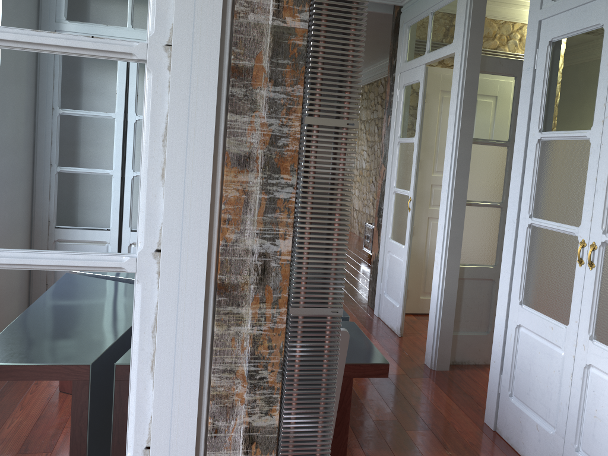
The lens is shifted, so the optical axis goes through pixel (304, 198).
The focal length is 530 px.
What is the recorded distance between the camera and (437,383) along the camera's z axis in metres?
3.42

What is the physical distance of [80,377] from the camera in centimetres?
110

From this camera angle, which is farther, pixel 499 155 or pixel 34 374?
pixel 499 155

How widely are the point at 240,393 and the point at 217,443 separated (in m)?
0.12

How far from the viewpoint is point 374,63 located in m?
8.69

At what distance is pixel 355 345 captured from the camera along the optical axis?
2.14m

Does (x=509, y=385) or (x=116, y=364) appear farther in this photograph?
(x=509, y=385)

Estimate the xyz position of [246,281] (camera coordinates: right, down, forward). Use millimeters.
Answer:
(-121, 173, 1103)

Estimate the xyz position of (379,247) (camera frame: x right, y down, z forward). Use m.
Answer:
(0.70, 0.46, 4.91)

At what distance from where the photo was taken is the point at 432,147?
15.7ft

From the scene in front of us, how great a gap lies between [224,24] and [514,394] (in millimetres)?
2485

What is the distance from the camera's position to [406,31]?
4.50 m

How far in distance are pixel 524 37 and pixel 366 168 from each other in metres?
4.74

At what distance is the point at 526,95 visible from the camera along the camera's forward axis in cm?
273

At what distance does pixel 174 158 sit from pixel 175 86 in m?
0.14

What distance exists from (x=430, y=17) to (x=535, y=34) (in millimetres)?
1472

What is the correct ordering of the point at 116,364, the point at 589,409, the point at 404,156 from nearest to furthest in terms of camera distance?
the point at 116,364, the point at 589,409, the point at 404,156

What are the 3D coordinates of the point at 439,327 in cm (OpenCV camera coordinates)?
(93, 89, 361)

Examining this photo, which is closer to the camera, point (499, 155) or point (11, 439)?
point (11, 439)

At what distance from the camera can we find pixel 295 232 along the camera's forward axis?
1.11m

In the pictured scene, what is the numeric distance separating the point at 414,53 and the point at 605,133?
2363mm

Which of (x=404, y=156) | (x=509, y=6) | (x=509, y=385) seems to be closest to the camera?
(x=509, y=385)

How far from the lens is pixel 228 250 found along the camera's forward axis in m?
1.09
